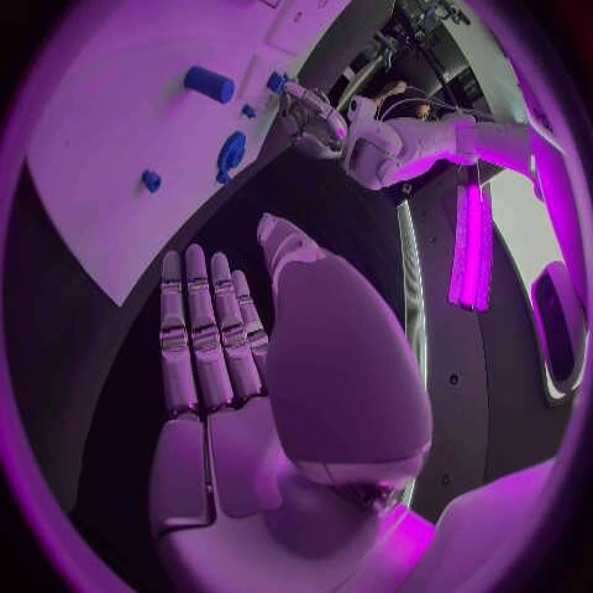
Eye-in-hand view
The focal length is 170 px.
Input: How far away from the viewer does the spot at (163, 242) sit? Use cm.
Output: Around 20.2 cm.
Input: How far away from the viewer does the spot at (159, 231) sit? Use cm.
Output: Around 17.8 cm.
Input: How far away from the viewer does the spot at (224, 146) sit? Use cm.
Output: Around 20.0 cm.
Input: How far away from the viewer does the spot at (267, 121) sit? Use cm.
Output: Around 27.2 cm.
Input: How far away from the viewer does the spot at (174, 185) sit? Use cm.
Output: Around 15.5 cm.
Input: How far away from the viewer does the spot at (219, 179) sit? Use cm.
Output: Around 24.5 cm.
